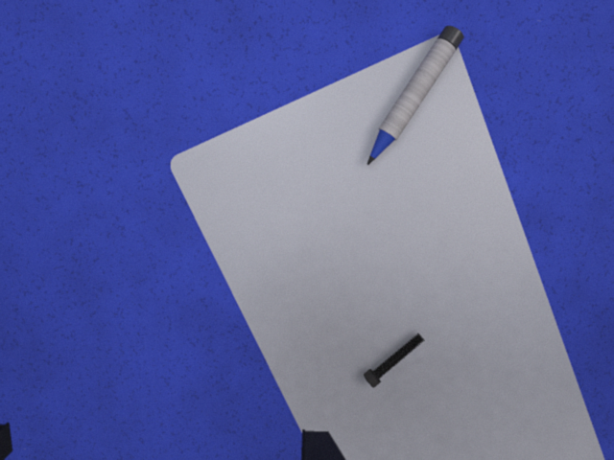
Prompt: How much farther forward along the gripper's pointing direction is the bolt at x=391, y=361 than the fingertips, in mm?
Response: That'd be 285 mm.

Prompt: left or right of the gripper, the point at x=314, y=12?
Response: That's right.

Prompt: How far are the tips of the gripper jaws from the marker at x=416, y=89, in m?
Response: roughly 0.325 m

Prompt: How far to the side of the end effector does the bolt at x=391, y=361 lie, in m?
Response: 0.111 m to the right, approximately.

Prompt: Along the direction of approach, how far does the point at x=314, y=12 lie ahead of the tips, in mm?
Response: The point at x=314, y=12: 295 mm.

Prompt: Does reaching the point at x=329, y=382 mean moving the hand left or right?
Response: My answer: right.

